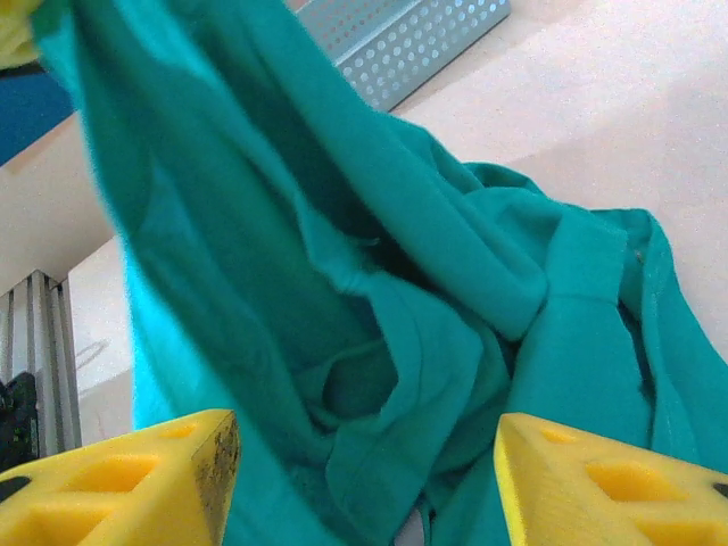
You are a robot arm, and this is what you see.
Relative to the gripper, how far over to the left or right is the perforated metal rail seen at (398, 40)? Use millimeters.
right: 32 millimeters
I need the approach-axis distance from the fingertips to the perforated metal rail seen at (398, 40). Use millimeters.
approximately 441 millimeters
